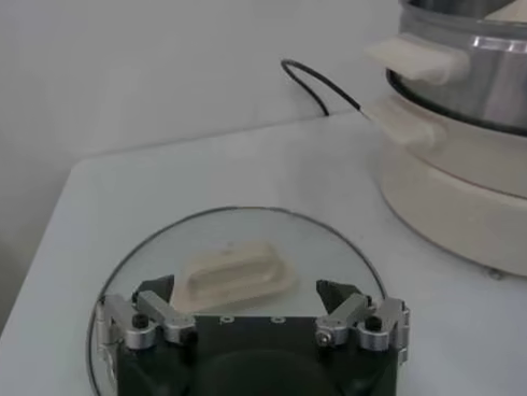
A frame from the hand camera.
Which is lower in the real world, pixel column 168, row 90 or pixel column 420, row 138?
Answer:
pixel column 168, row 90
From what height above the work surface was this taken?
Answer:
0.297 m
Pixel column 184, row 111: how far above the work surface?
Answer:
0.048 m
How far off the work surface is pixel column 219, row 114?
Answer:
0.033 m
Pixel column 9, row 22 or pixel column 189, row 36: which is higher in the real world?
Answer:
pixel column 9, row 22
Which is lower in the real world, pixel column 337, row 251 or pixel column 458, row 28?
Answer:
pixel column 337, row 251
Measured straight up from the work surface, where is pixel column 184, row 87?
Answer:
0.086 m
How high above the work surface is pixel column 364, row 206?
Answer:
0.000 m
